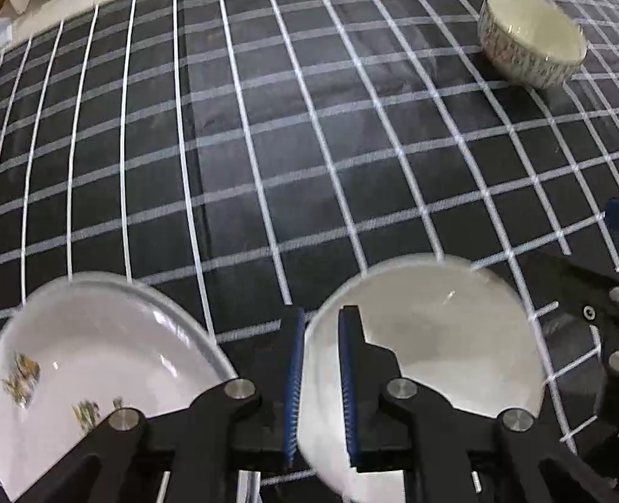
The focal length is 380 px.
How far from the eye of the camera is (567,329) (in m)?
0.216

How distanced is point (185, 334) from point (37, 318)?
0.341 feet

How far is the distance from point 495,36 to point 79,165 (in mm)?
358

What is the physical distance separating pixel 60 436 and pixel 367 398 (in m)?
0.218

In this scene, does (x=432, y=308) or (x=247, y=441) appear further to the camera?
(x=432, y=308)

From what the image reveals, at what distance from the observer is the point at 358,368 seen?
91 mm

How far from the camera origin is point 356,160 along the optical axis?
257 millimetres

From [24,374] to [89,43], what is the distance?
12.94 inches

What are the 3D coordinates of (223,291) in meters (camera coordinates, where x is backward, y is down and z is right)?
(-0.231, 0.025, -0.053)

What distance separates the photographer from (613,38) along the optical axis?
1.024 ft

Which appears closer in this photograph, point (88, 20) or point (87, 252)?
point (87, 252)

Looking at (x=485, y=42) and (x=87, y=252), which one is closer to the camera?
(x=87, y=252)

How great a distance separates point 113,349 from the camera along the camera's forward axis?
0.637ft

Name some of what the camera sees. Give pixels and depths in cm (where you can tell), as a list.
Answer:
- table [252, 173]: 25.5 cm
- patterned bowl [532, 43]
- plain white bowl [437, 357]

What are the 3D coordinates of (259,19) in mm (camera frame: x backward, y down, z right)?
(-305, -217, -49)

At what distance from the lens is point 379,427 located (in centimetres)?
7.3

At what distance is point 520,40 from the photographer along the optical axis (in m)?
0.224

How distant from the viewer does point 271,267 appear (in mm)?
235
